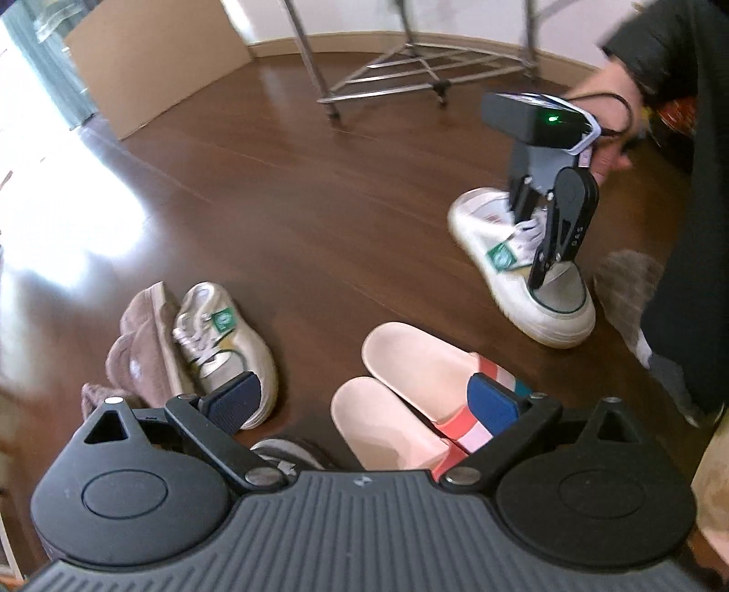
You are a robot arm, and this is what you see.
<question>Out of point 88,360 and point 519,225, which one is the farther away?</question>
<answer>Point 88,360.</answer>
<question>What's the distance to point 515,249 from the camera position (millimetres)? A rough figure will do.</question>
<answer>About 328 mm.</answer>
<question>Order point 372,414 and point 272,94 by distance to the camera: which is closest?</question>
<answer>Point 372,414.</answer>
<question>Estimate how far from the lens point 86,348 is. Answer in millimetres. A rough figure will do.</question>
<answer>About 563 mm.</answer>
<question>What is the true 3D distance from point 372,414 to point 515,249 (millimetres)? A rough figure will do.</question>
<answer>About 232 mm.</answer>
